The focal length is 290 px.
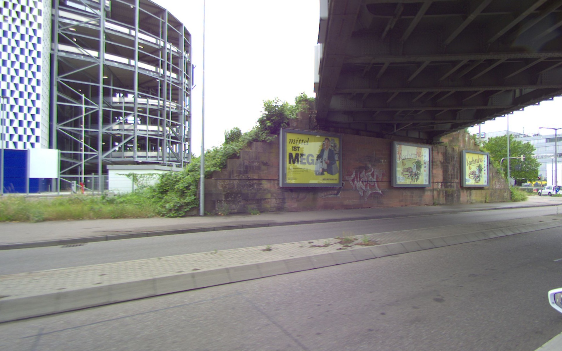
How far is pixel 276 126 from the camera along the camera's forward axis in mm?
14308

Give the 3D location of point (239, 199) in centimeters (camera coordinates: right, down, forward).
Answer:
(-198, 97, 1322)

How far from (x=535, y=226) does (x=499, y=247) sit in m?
4.67

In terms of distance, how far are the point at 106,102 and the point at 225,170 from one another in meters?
38.7

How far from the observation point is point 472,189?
23851mm

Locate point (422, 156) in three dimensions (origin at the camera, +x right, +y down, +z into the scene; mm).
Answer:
(9738, -1454, 20100)

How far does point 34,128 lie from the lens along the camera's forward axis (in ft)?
105

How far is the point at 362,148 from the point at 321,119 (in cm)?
318

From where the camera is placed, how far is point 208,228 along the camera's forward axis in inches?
369

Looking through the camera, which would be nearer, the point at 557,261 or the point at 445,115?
the point at 557,261

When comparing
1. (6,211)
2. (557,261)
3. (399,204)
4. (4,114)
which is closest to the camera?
(557,261)

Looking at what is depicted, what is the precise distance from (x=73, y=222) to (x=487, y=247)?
12683 mm

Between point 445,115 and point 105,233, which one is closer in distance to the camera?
point 105,233

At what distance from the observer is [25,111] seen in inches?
1240

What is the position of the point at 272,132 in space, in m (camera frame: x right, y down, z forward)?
(-0.53, -2.21, 14.64)

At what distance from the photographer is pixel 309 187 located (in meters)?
15.4

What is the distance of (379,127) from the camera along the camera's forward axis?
19744 millimetres

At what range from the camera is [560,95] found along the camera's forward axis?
1187cm

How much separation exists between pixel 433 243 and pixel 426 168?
599 inches

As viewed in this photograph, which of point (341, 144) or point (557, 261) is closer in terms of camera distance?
point (557, 261)

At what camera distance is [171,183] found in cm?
1455

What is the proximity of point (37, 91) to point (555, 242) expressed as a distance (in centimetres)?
4364

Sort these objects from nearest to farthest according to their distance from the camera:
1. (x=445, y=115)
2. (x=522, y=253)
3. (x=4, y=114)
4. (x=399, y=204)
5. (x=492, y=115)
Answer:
(x=522, y=253) → (x=492, y=115) → (x=445, y=115) → (x=399, y=204) → (x=4, y=114)
